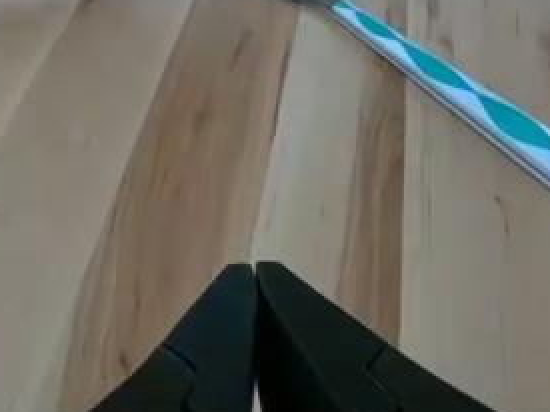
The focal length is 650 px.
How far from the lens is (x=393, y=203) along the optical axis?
21.1 centimetres

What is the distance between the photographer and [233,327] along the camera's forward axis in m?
0.08

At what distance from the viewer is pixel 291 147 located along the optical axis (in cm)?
22.0

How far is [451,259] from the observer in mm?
201

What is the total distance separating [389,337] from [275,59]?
0.12m

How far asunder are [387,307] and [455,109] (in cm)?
8.9

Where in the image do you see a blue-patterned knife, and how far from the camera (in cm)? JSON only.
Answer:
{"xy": [397, 53], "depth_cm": 25.1}

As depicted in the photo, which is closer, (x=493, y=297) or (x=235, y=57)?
(x=493, y=297)

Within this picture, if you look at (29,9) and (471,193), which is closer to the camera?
(471,193)

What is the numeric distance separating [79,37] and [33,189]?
2.96 inches

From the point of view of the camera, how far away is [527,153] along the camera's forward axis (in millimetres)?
224

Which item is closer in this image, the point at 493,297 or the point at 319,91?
the point at 493,297

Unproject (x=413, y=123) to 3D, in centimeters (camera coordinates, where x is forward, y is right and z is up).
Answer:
(23.5, 4.8, 3.0)

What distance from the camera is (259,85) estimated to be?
236 millimetres

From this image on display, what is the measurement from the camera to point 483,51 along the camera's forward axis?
0.874 feet

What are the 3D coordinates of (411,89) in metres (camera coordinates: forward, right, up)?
(0.247, 0.050, 0.044)

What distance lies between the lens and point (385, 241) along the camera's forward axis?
0.20 m

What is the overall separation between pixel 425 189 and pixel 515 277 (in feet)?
0.12
